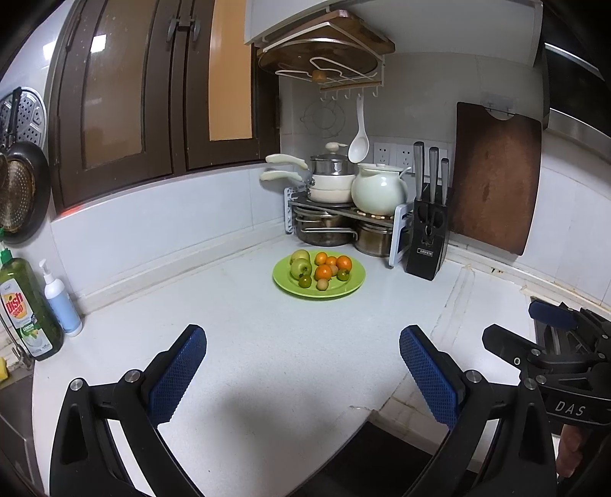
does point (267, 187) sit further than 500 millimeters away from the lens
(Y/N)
Y
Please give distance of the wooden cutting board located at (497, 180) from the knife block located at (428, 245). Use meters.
0.287 meters
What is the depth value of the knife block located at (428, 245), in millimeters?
522 millimeters
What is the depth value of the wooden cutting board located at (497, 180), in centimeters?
44.3 centimeters
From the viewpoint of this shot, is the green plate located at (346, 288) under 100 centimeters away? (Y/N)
Y
